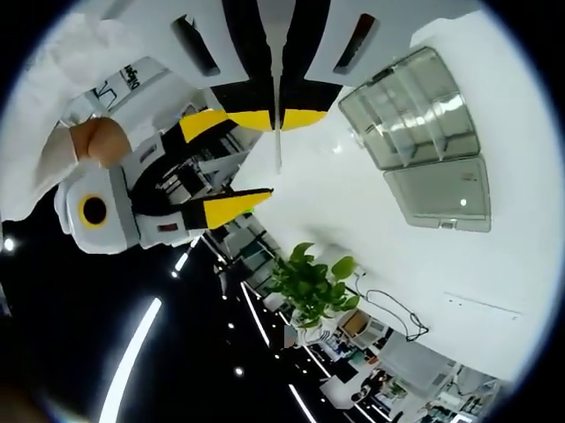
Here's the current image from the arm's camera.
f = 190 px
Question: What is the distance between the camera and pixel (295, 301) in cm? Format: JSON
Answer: {"answer_cm": 60.4}

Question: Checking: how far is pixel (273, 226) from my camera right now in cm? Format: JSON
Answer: {"answer_cm": 143.6}

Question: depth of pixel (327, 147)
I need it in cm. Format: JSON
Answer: {"answer_cm": 36.3}

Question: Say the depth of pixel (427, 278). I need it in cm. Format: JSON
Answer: {"answer_cm": 33.0}

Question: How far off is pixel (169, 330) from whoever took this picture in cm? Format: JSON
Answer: {"answer_cm": 241.1}

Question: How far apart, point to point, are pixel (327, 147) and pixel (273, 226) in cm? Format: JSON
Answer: {"answer_cm": 111.0}

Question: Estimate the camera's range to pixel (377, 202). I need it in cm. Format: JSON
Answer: {"answer_cm": 34.9}

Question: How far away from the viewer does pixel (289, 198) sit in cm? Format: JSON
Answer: {"answer_cm": 74.9}

